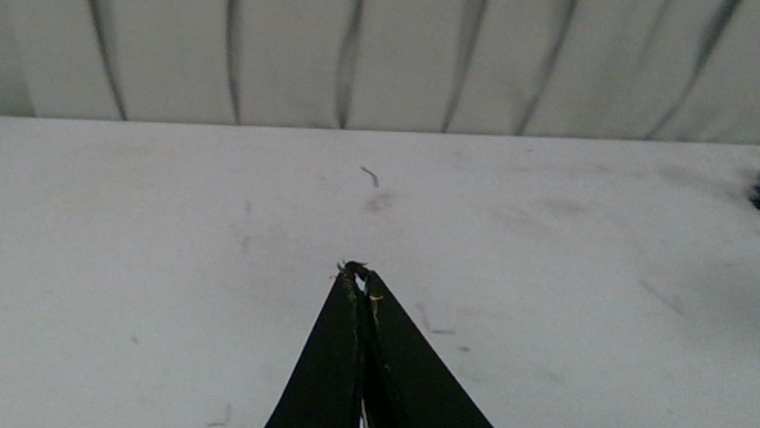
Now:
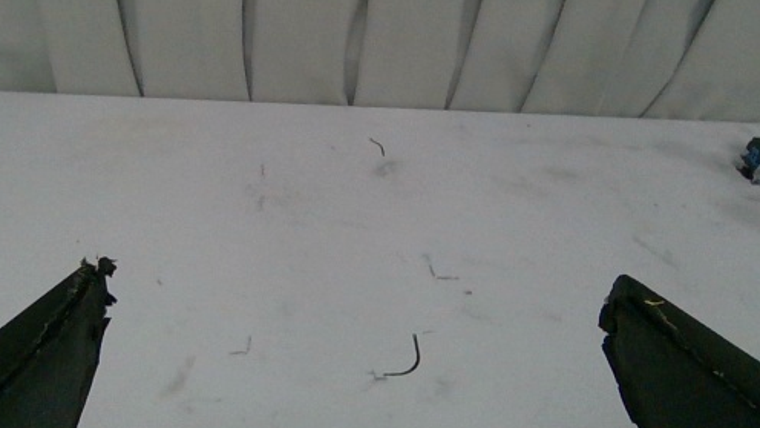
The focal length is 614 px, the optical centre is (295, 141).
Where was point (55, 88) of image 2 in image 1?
[33, 111]
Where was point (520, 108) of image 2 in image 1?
[520, 131]
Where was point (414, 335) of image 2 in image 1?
hidden
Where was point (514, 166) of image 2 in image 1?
[514, 197]
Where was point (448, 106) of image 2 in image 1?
[445, 130]
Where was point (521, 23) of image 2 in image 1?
[523, 45]
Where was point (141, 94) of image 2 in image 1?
[123, 117]
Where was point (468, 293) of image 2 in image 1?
[464, 350]
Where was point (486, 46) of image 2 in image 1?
[485, 69]
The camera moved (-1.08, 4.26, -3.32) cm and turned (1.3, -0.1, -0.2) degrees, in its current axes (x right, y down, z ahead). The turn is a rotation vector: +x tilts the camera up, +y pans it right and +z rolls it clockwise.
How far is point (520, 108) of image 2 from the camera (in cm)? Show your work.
Match in image 1: (520, 131)
Lens distortion: small
With the camera's turn undone = (520, 131) rotated by (-1.3, 0.1, 0.2) degrees = (521, 146)
Parallax in y = 146 - 108 = 38 px
Pixels from centre = 146 - 141 = 5 px
Depth = (focal length * move down - pixels from centre * move ahead) / parallax = (614 * 4.26 - 5 * (-3.32)) / 38 = (2615.64 - (-16.6)) / 38 = 2632.24 / 38 = 69.3 cm
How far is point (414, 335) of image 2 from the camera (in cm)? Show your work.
Match in image 1: hidden, so can't triangulate
Depth by eye ~ 42.1 cm
